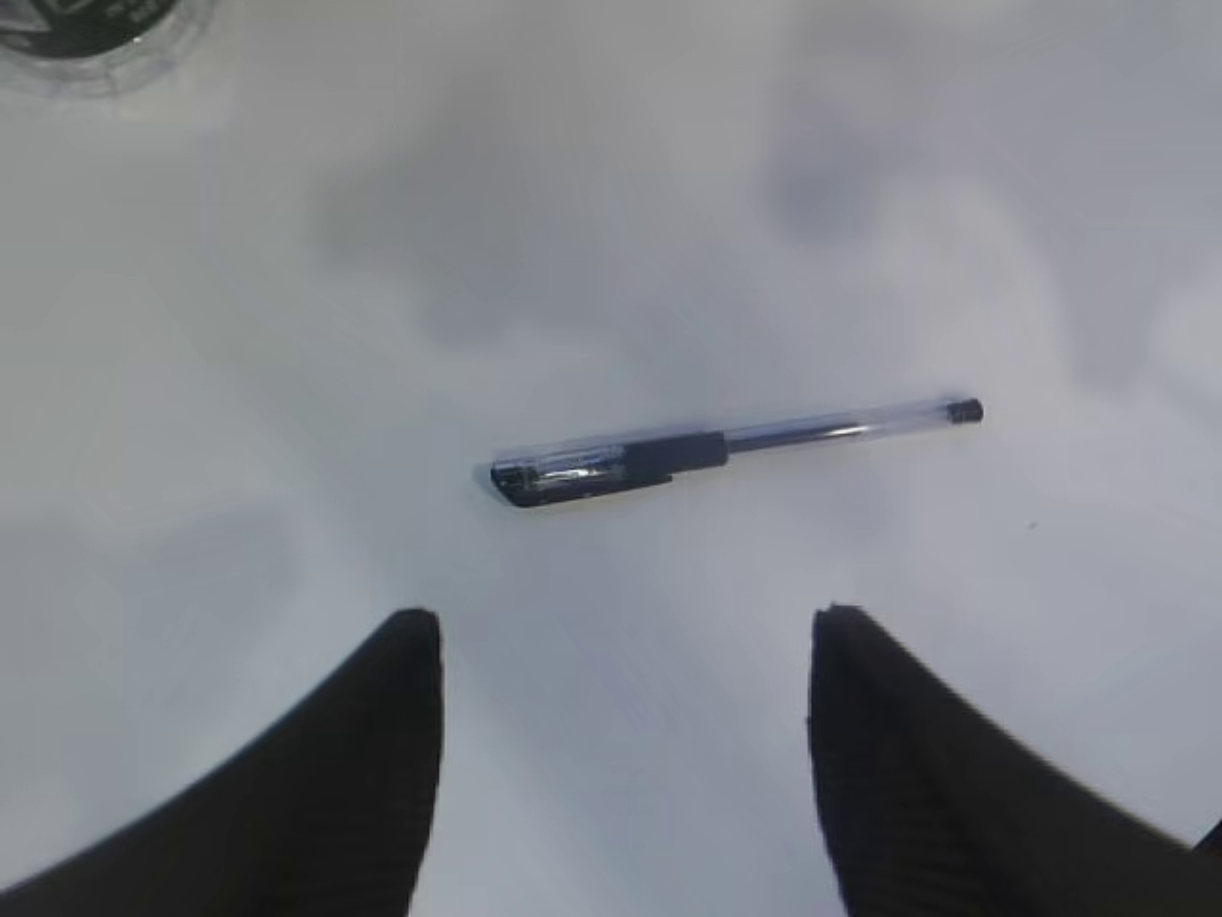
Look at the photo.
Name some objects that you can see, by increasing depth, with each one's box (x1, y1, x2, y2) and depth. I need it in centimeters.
1. clear round container: [0, 0, 218, 97], 22.9 cm
2. black gel pen: [491, 399, 983, 508], 26.3 cm

